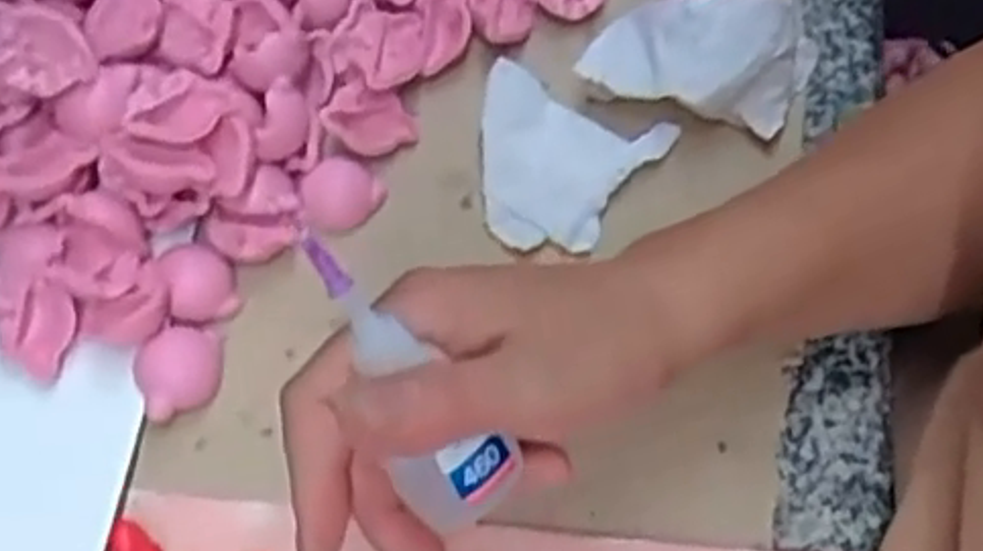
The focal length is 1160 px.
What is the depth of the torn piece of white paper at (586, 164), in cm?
43.9
